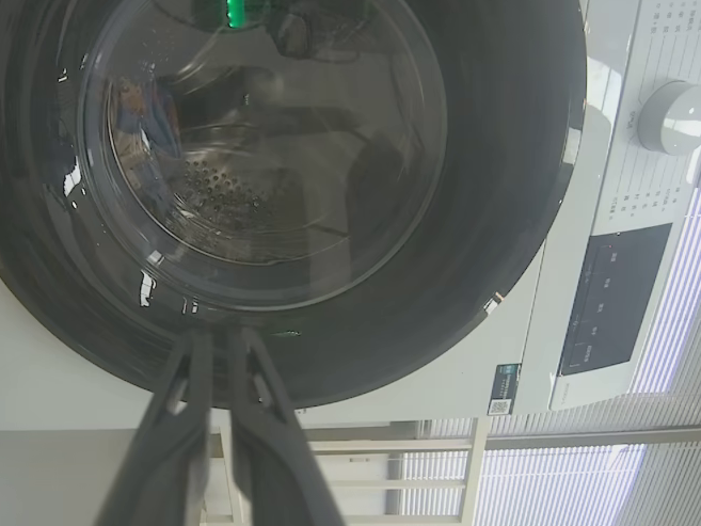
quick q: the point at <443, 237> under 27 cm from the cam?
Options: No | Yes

No

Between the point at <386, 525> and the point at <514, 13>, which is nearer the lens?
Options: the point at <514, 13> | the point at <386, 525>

the point at <514, 13>

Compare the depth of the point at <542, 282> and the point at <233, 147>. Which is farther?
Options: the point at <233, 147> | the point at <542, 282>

the point at <542, 282>

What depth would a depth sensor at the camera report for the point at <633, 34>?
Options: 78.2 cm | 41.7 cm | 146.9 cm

41.7 cm

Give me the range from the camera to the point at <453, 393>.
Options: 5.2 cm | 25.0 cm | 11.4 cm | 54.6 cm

54.6 cm

